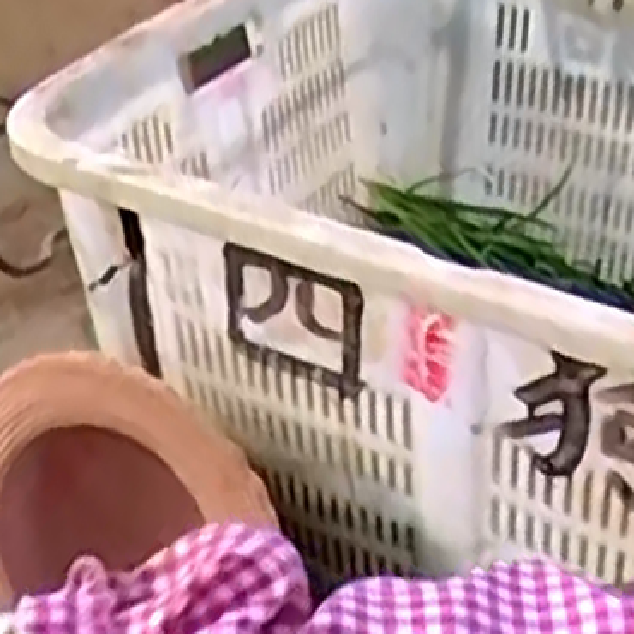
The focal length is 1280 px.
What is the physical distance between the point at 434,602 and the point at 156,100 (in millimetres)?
662

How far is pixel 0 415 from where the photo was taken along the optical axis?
825mm

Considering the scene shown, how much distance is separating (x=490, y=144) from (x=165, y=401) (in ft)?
1.572

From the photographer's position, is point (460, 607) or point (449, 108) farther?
point (449, 108)

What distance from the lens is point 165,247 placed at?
30.38 inches

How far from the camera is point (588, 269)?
1128 millimetres

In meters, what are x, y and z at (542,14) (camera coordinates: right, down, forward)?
(0.178, -0.239, 1.013)

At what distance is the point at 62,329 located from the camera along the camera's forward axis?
125.2 centimetres

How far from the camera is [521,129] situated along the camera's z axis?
3.573 ft

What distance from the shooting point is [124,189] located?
0.729 metres

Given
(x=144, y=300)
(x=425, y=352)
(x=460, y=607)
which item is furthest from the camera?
(x=144, y=300)

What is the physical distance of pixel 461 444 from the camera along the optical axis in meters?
0.713

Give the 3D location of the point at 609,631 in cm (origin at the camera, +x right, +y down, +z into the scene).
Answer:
(6.7, 7.2, 29.2)

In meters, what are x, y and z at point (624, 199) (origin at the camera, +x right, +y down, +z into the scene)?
(0.256, -0.098, 1.065)

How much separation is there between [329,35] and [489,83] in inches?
5.61

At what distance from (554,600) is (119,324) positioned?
0.583m

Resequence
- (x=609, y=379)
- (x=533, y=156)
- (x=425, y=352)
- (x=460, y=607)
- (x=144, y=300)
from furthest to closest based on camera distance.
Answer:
(x=533, y=156) → (x=144, y=300) → (x=425, y=352) → (x=609, y=379) → (x=460, y=607)

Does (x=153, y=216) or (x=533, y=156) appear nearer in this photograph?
(x=153, y=216)

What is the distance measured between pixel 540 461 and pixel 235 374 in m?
0.207

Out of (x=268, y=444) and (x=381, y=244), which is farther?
(x=268, y=444)

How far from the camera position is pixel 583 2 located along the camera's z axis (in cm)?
98.2

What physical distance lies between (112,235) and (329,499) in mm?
216

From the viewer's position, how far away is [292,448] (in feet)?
2.658
